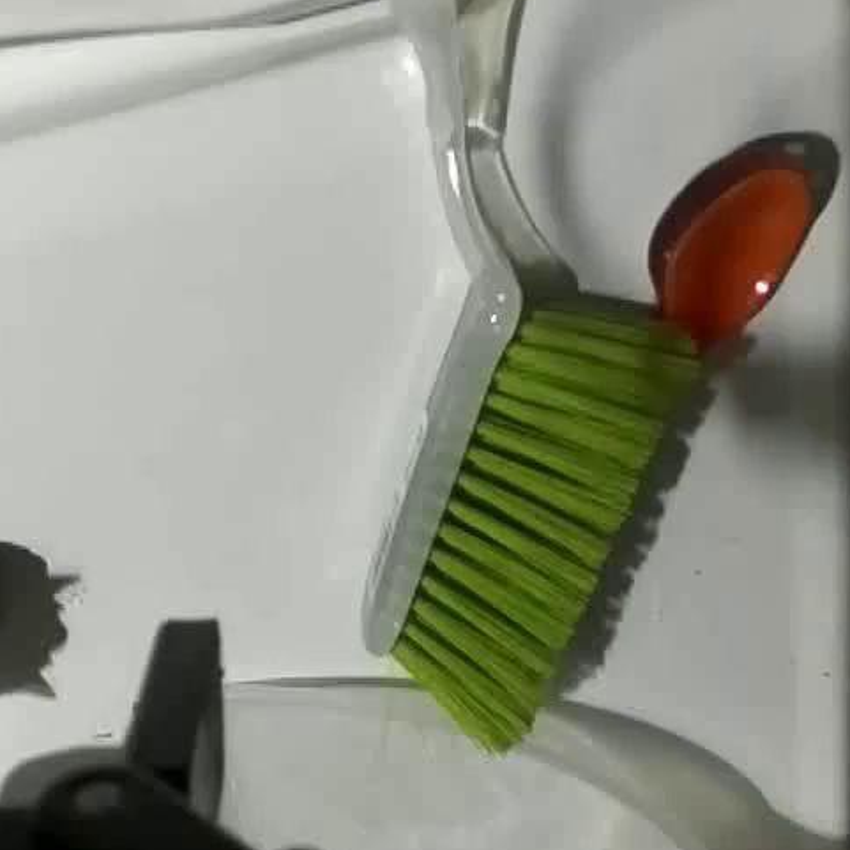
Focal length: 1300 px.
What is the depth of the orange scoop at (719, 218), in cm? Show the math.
True size ~ 4.0 cm
Opposite edges: (679, 191), (792, 266)
Size in pixels = sqrt((792 - 679)**2 + (266 - 191)**2) = 136 px
Depth = focal length * true size / size in pixels = 1300 * 4.0 / 136 = 38.2 cm
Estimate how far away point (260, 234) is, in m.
0.345
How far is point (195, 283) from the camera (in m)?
0.349
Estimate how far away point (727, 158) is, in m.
0.364
